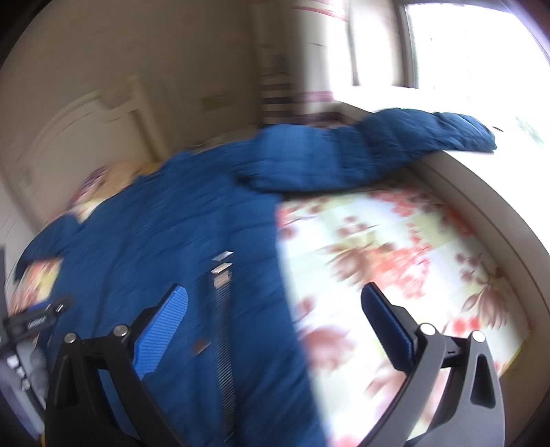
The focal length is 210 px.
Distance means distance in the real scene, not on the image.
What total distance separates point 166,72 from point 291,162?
1.07m

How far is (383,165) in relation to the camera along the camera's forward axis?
264 millimetres

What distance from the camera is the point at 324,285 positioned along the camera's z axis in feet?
0.65

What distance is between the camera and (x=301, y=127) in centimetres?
35.5

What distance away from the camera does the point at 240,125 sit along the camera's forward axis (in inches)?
43.30

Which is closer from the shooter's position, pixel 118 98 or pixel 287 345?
pixel 287 345

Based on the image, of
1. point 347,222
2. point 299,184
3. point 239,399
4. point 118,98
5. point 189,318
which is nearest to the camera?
point 239,399

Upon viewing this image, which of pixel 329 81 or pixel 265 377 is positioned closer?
pixel 265 377

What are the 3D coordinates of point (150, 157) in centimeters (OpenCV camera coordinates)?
(-75.4, -42.1, 108.5)

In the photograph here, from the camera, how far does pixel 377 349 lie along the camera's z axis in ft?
0.46

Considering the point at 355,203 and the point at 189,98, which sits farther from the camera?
the point at 189,98

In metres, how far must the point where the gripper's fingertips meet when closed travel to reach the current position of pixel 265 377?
0.08

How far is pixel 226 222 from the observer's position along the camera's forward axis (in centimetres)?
26.0

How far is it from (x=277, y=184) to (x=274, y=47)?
74.8cm

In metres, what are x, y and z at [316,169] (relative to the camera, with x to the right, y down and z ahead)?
(0.063, -0.083, 0.300)

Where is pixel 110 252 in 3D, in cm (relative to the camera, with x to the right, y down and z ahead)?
(-29.1, 4.7, 29.2)

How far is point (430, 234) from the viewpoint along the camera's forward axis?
20.0 centimetres

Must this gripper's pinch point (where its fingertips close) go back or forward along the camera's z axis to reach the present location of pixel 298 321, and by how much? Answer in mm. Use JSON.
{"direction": "forward", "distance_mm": 49}

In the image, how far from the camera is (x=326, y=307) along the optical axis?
18.1 centimetres

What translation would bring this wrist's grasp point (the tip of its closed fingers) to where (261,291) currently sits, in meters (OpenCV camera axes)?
(-0.012, 0.023, 0.059)

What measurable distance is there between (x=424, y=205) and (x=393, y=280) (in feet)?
0.42

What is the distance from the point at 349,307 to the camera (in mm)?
175

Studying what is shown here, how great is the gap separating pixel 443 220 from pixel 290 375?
24.8 cm

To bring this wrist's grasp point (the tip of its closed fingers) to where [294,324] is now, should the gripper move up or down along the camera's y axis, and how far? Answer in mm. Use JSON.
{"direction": "down", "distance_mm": 43}

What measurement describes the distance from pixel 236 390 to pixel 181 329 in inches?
3.09

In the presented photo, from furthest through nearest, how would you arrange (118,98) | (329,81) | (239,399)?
(118,98)
(329,81)
(239,399)
